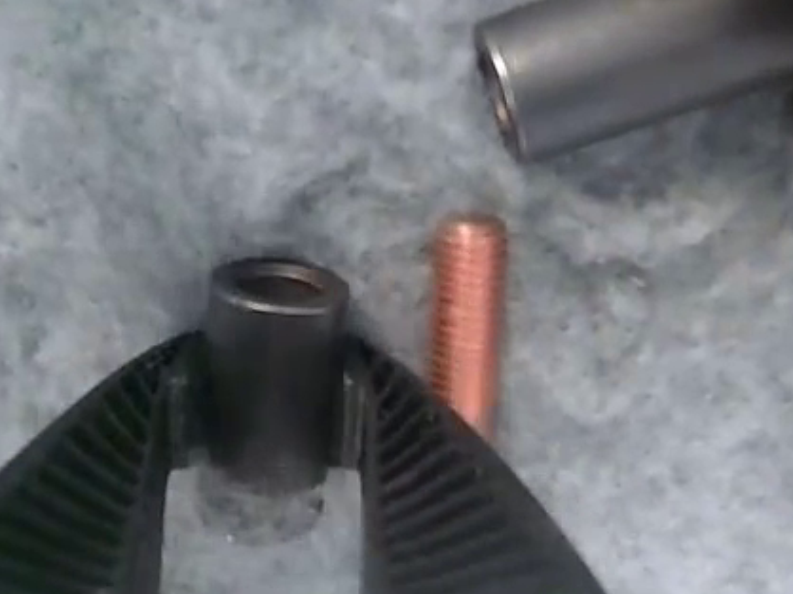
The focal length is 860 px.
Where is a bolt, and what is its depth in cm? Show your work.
Position in the image: (465, 340)
Opposite edges: (430, 328), (504, 329)
Apparent span = √((504 − 430)² + (329 − 328)²) = 74 px
Real span ≈ 1.0 cm
Depth = focal length × real span ÷ apparent span = 860 × 1.0 ÷ 74 = 11.6 cm
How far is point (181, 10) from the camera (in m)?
0.113
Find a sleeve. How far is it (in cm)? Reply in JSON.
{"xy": [276, 327], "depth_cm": 10.7}
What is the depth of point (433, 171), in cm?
11.8
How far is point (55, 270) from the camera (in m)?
0.126
